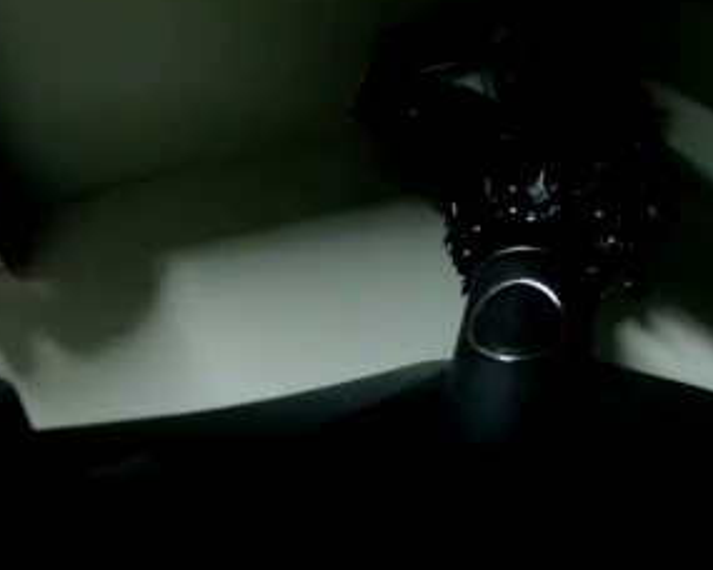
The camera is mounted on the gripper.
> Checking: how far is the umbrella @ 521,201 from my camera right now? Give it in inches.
3.9 in
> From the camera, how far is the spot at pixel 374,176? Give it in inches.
7.3 in
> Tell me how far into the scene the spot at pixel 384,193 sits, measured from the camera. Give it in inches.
7.1 in
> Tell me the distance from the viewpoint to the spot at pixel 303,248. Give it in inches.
6.3 in
